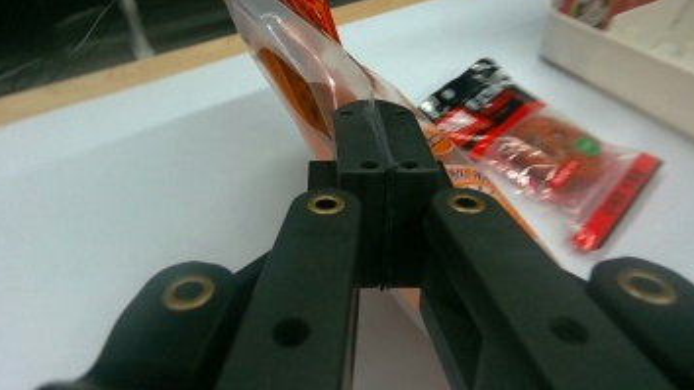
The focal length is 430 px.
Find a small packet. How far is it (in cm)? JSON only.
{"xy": [583, 175], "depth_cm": 27.6}
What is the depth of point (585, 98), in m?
0.367
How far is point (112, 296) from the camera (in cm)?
22.3
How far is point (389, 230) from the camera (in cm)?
9.0
